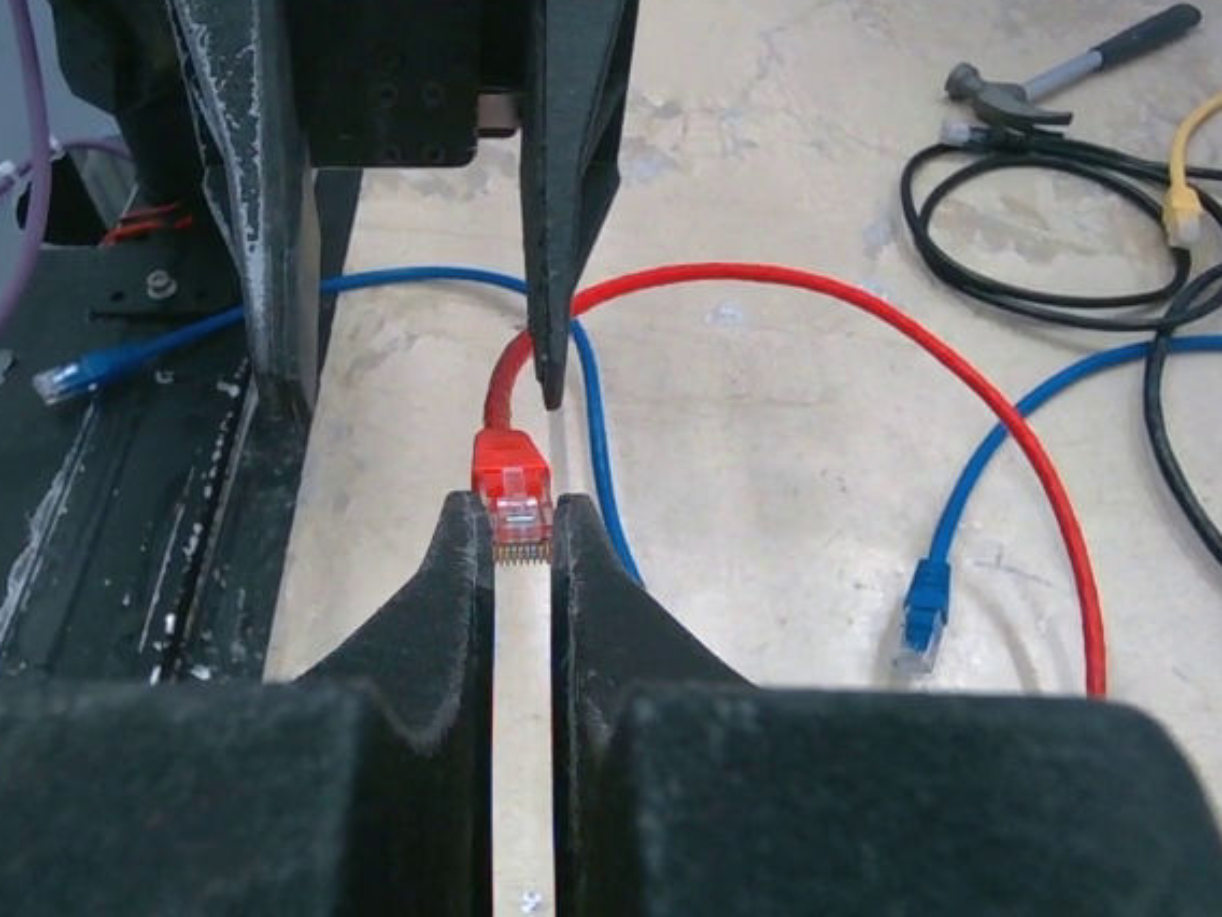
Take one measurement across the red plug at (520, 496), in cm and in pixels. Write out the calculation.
True size ~ 1.1 cm
Opposite edges: (480, 496), (551, 496)
Apparent size = 551 - 480 = 71 px
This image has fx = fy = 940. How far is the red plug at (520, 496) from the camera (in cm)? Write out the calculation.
Depth = focal length * true size / apparent size = 940 * 1.1 / 71 = 14.6 cm
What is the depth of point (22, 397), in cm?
40.6
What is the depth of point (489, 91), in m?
0.21
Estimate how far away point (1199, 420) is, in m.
0.37
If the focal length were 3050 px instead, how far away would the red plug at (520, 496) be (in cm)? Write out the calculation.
Depth = focal length * true size / apparent size = 3050 * 1.1 / 71 = 47.3 cm
